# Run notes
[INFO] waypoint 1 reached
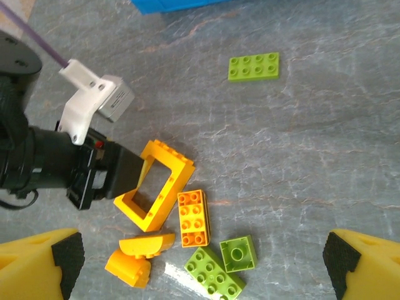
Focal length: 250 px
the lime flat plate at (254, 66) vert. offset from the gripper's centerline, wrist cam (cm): up 3.0
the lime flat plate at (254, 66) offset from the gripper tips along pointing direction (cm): 25.7
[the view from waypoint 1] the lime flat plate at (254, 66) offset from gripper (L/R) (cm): right 6.5
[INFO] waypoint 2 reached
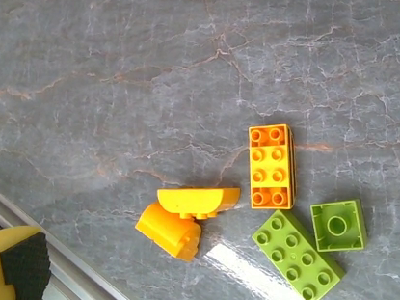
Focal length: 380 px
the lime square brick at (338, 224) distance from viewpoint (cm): 26.5
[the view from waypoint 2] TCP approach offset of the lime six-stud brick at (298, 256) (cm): 12.5
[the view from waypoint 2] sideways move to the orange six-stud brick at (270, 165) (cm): right 2.9
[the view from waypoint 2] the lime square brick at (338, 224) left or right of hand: right
